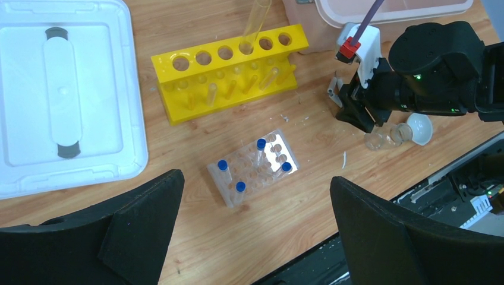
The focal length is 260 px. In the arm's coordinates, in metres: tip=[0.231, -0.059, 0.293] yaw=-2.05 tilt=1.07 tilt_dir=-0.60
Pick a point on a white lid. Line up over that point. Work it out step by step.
White lid: pixel (71, 103)
Going straight down, the gripper lands at: (219, 185)
Offset right in the image ≈ -0.228 m
Offset up in the image ≈ 0.116 m
Image right, in the arm's axes = (cos(yaw), sin(yaw)) = (cos(-2.05), sin(-2.05)) = (-0.461, -0.887)
Image up, in the arm's axes = (-sin(yaw), cos(yaw)) = (0.887, -0.461)
Move = offset right * image right + offset up * image up = -0.228 * (-0.461, -0.887) + 0.116 * (0.887, -0.461) = (0.208, 0.149) m
Target = tip + move = (0.231, -0.059) + (0.208, 0.149) = (0.439, 0.090) m
Length of the move = sqrt(0.208^2 + 0.149^2) = 0.256 m
Lined up before the move (within 0.02 m)? 0.256 >= 0.02, so no
